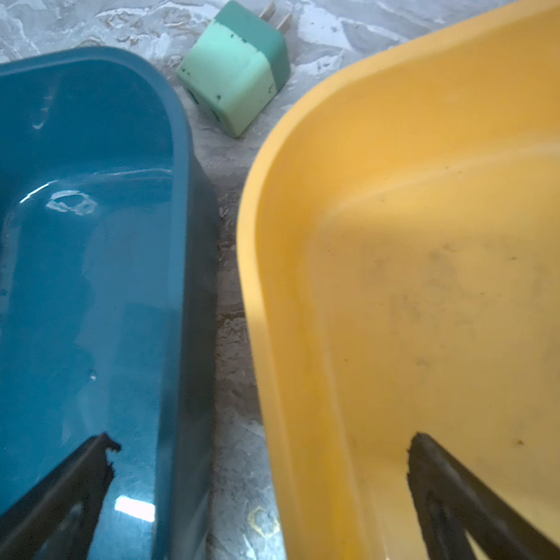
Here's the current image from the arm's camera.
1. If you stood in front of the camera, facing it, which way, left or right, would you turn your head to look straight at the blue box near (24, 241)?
Right.
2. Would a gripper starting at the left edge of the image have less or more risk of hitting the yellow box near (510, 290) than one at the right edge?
Less.
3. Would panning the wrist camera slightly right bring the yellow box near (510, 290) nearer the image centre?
Yes.
